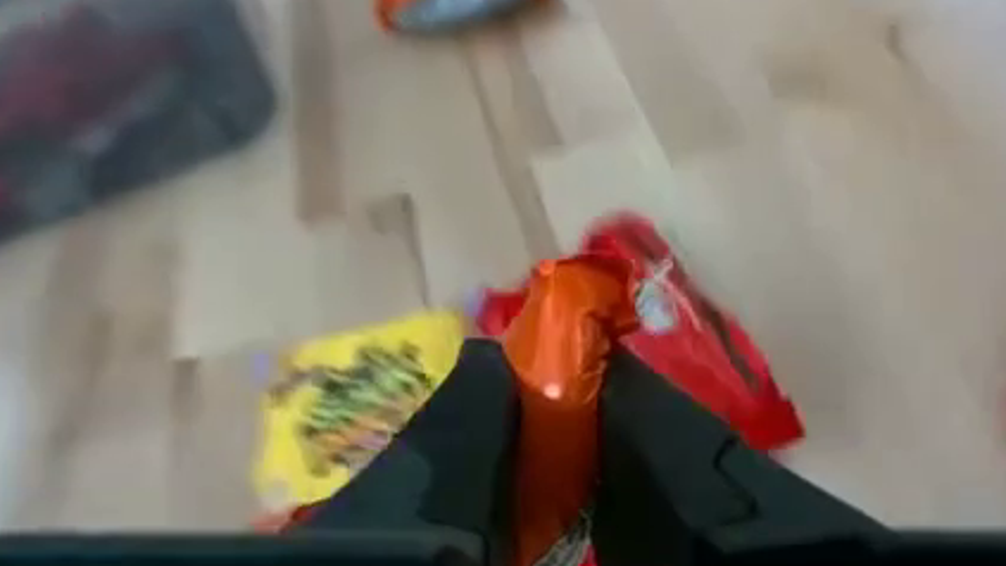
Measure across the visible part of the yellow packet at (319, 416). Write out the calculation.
Actual span: about 6.6 cm
Edges: (255, 481), (425, 312)
Apparent span = sqrt((425 - 255)^2 + (481 - 312)^2) = 240 px
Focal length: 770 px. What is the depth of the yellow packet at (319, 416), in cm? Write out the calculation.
Depth = focal length * actual span / apparent span = 770 * 6.6 / 240 = 21.2 cm
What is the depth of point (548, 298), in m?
0.10
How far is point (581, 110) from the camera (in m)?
0.28
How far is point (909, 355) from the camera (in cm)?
19.7
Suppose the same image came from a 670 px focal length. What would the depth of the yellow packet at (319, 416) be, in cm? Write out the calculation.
Depth = focal length * actual span / apparent span = 670 * 6.6 / 240 = 18.4 cm
